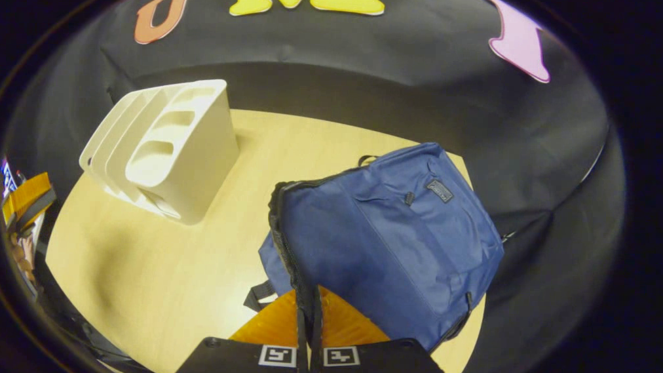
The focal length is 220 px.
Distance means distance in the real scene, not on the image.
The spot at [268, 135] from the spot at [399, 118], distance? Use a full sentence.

Taking depth into account, the spot at [268, 135] and the spot at [399, 118] are 31.4 cm apart.

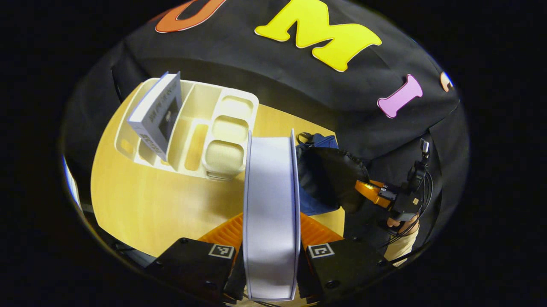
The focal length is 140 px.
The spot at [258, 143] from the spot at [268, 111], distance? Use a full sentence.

Taking depth into account, the spot at [258, 143] and the spot at [268, 111] are 49.6 cm apart.

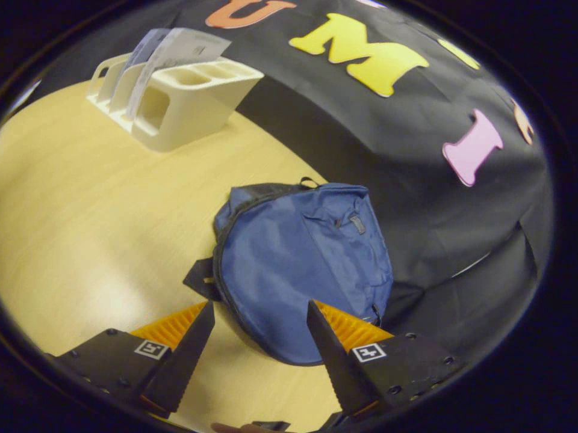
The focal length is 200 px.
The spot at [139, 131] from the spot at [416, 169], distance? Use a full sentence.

Taking depth into account, the spot at [139, 131] and the spot at [416, 169] are 67.8 cm apart.

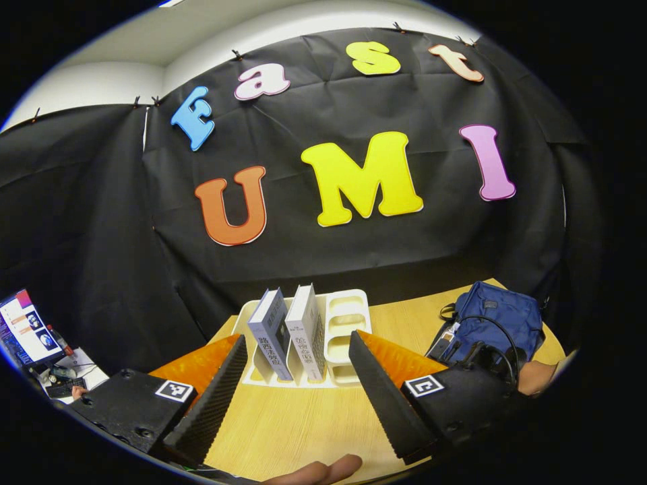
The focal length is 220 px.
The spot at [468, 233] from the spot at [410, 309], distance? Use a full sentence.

Taking depth into account, the spot at [468, 233] and the spot at [410, 309] are 34.0 cm apart.

